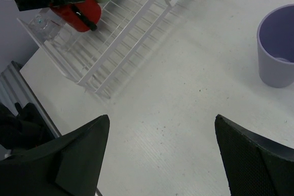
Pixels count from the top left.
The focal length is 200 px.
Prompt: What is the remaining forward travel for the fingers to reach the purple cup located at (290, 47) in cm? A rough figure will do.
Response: 18 centimeters

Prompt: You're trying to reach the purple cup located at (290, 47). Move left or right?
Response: right

